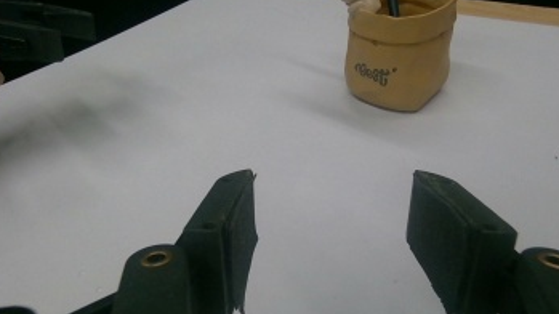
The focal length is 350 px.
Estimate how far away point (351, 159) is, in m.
0.257
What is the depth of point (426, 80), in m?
0.262
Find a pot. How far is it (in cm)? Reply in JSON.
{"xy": [399, 52], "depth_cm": 24.6}
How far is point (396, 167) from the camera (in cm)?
24.3
